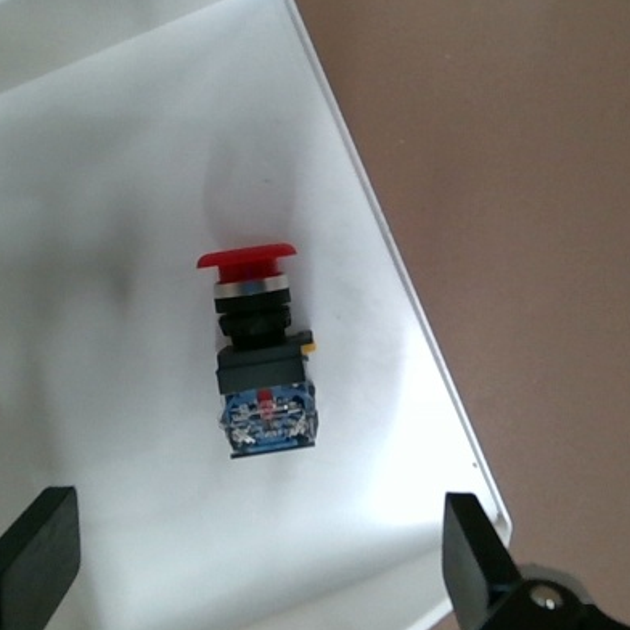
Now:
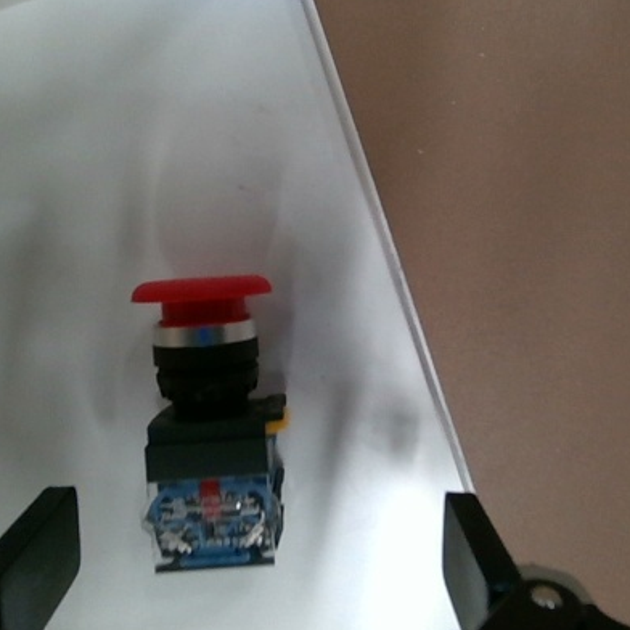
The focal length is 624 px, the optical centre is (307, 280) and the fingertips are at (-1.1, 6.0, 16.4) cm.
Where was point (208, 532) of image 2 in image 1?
[265, 427]
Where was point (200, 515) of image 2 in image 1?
[259, 415]
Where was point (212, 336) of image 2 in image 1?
[257, 288]
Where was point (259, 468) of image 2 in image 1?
[298, 379]
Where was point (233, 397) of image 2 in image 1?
[276, 330]
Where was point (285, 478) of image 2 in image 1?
[316, 391]
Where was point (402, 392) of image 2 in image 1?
[398, 324]
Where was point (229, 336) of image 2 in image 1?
[269, 287]
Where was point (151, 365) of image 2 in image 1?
[215, 312]
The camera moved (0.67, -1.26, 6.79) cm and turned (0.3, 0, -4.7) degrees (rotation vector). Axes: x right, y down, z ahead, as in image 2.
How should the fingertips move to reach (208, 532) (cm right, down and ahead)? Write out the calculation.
Match in image 1: (265, 427)
Lens distortion: small
Without the rotation = (265, 427) rotated by (-0.3, 0, 4.7) degrees = (253, 427)
Parallax in y = 427 - 532 = -105 px
Pixels from centre = 427 - 280 = 147 px
Depth = (focal length * move down - pixels from centre * move ahead) / parallax = (624 * (-1.26) - 147 * 6.79) / (-105) = (-786.24 - 998.13) / (-105) = -1784.37 / (-105) = 17.0 cm
Right of the camera = (x - centre x) * depth / focal length = (208 - 307) * 17.0 / 624 = -2.7 cm
Down from the camera = (y - centre y) * depth / focal length = (532 - 280) * 17.0 / 624 = 6.9 cm
Offset = (right, down, depth) - fingertips = (-2.7, 6.9, 17.0) - (-1.1, 6.0, 16.4) = (-1.6, 0.9, 0.6) cm
Would the fingertips close on that exact spot? maybe
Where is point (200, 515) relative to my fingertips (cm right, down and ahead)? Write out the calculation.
Match in image 1: (259, 415)
Lens distortion: small
Without the rotation = (259, 415) rotated by (-0.3, 0, 4.7) degrees = (248, 414)
Parallax in y = 414 - 515 = -101 px
Pixels from centre = 414 - 280 = 134 px
Depth = (focal length * move down - pixels from centre * move ahead) / parallax = (624 * (-1.26) - 134 * 6.79) / (-101) = (-786.24 - 909.86) / (-101) = -1696.1 / (-101) = 16.8 cm
Right of the camera = (x - centre x) * depth / focal length = (200 - 307) * 16.8 / 624 = -2.9 cm
Down from the camera = (y - centre y) * depth / focal length = (515 - 280) * 16.8 / 624 = 6.3 cm
Offset = (right, down, depth) - fingertips = (-2.9, 6.3, 16.8) - (-1.1, 6.0, 16.4) = (-1.8, 0.3, 0.4) cm
Would the fingertips close on that exact spot? yes
